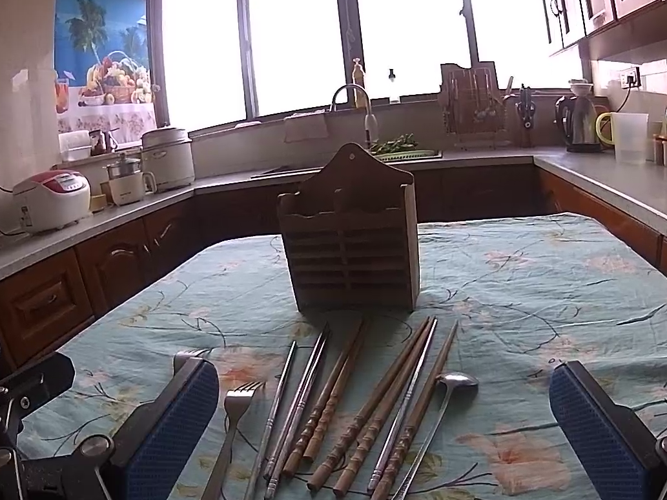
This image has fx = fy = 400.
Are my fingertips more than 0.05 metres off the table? yes
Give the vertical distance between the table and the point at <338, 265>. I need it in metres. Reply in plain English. Its height is 0.054 metres.
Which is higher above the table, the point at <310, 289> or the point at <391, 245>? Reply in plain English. The point at <391, 245> is higher.
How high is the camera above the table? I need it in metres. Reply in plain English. The camera is at 0.201 metres.
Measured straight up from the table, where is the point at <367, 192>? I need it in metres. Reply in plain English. Its height is 0.124 metres.
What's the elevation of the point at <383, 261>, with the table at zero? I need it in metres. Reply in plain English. Its height is 0.057 metres.
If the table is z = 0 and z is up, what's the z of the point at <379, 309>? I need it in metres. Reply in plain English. Its height is 0.000 metres.
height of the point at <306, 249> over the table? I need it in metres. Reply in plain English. Its height is 0.074 metres.
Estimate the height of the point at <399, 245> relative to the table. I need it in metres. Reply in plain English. It's 0.075 metres up.
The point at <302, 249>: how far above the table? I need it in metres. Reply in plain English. It's 0.074 metres up.
